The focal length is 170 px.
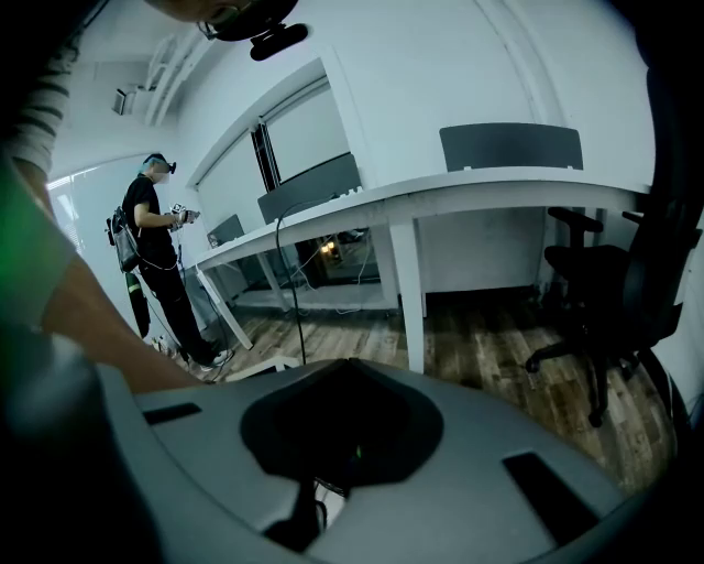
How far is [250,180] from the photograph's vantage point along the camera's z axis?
4.177ft

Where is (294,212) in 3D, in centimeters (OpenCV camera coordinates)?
(-36.8, -45.2, 103.5)

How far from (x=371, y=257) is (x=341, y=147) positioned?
1017 mm

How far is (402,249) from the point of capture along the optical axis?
0.357m

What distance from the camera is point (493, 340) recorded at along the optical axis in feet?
2.220

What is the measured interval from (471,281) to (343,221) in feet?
3.127

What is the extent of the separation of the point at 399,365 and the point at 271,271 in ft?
3.927

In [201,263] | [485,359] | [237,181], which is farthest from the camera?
[237,181]

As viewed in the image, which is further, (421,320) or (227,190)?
(227,190)

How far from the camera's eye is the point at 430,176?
24.0 cm

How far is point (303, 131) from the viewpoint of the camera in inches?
38.79

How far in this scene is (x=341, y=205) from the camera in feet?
1.062

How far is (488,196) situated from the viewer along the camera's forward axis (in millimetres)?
240

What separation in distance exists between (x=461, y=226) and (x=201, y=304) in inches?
107.97

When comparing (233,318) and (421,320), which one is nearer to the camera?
(421,320)

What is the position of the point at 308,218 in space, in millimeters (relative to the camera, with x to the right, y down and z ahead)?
(-95, -142, 367)

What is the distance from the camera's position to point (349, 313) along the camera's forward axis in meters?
1.266

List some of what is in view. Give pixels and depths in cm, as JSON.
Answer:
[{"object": "long white desk", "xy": [440, 193], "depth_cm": 27.4}]
